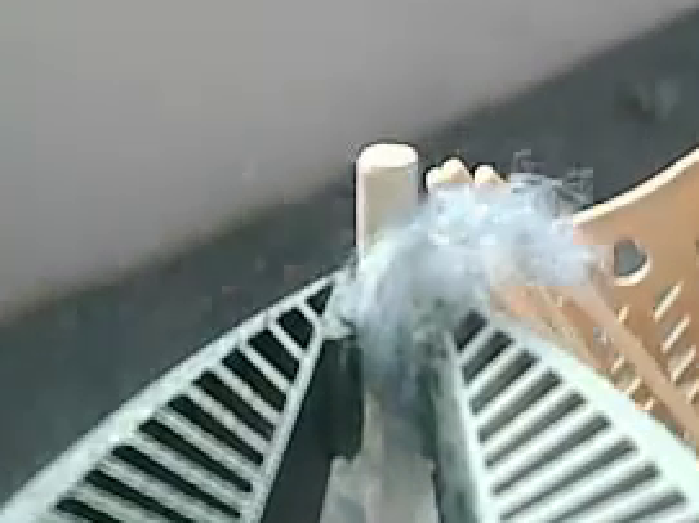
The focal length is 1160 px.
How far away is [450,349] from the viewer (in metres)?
0.126

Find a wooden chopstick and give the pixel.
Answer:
(385, 189)

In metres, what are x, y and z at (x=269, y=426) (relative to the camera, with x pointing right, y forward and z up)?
(-0.008, 0.114, -0.015)

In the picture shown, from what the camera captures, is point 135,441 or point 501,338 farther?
point 501,338

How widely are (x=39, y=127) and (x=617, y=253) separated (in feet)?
0.935

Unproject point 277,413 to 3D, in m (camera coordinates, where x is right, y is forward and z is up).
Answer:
(-0.007, 0.116, -0.015)

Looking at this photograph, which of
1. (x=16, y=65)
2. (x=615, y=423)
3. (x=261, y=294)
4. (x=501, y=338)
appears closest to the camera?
(x=615, y=423)

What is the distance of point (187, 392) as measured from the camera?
11.6 cm

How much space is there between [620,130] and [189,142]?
197 millimetres

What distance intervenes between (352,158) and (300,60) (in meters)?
0.065

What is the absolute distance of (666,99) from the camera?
52.5cm

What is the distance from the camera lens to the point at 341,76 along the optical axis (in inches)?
20.66

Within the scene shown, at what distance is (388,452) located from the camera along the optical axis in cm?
13.7

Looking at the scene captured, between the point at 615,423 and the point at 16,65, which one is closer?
the point at 615,423

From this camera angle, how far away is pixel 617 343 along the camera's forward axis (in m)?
0.314

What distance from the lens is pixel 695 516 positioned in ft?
0.309

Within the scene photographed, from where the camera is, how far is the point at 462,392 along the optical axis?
11.7cm
